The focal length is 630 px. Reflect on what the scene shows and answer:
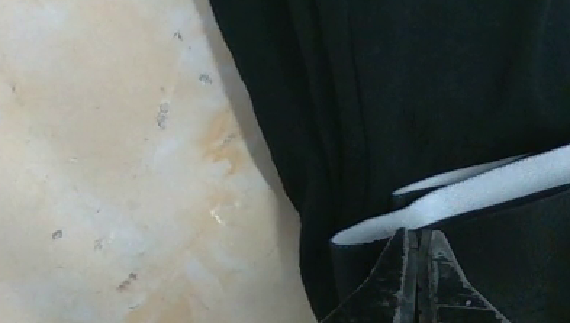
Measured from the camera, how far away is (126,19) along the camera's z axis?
0.514ft

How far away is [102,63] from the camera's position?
15.5cm

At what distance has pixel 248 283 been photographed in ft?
0.51

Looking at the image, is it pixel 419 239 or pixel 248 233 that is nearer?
pixel 419 239

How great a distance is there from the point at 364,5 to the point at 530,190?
0.06 meters

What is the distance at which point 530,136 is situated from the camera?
0.15 metres

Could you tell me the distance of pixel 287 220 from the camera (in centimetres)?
15.9

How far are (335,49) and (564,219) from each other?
0.219 ft

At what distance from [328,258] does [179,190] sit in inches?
1.52

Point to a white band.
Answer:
[504,181]

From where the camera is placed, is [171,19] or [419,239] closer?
[419,239]

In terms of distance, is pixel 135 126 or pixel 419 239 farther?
pixel 135 126

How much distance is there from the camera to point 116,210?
15.4 centimetres

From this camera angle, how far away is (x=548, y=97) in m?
0.15

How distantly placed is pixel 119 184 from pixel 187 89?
0.089 ft

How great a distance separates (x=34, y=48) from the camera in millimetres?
153

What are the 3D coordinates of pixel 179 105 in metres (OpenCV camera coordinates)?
(-0.024, -0.013, 0.157)

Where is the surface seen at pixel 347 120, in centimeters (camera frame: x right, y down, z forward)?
(1.4, -0.9, 14.0)
